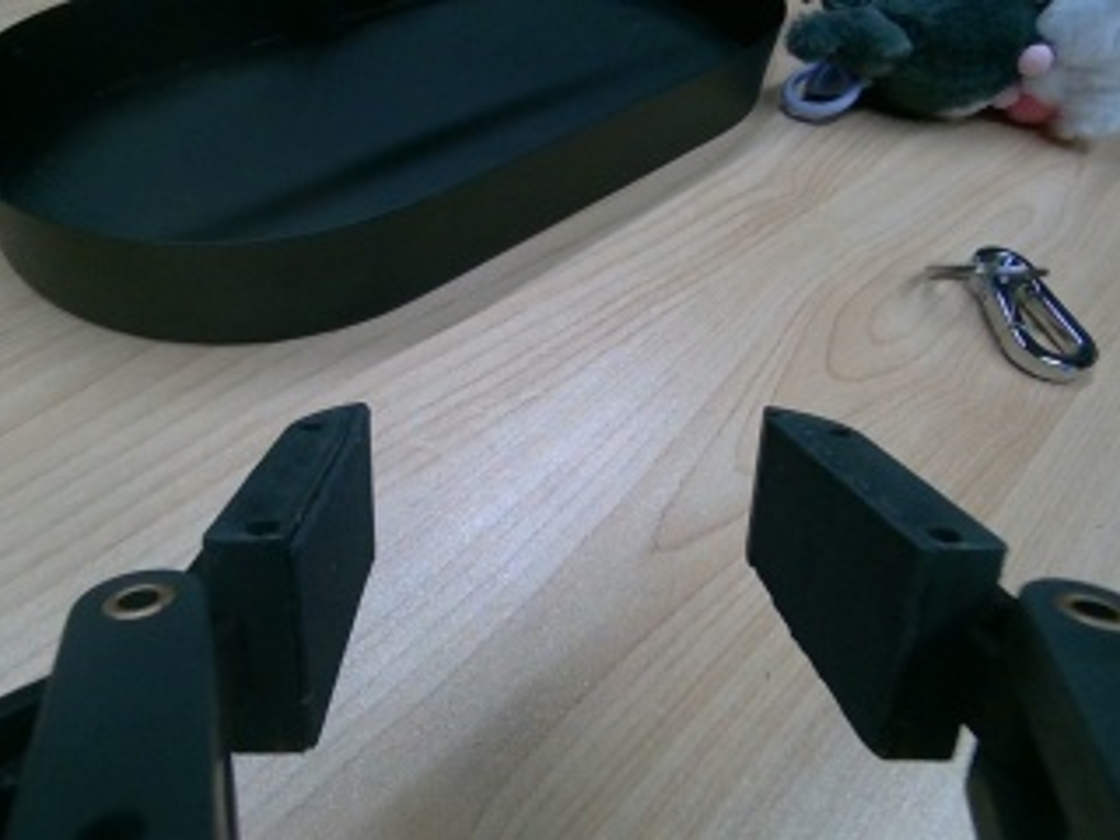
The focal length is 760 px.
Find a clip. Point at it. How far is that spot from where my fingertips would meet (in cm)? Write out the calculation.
Where the fingertips would meet: at (559, 463), depth ≈ 11.2 cm
Clip: at (1044, 341), depth ≈ 20.7 cm
Ahead = object depth - fingertip depth = 20.7 - 11.2 = 9.5 cm
Right of the fingertips ≈ 14.3 cm
Down from the fingertips ≈ -2.8 cm
Straight-line distance = sqrt(ahead^2 + right^2 + down^2) = sqrt(9.5^2 + 14.3^2 + (-2.8)^2) = 17.4 cm
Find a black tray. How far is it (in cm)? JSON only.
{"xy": [250, 166], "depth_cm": 23.7}
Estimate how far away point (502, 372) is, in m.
0.190
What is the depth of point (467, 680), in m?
0.138
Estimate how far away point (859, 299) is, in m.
0.217
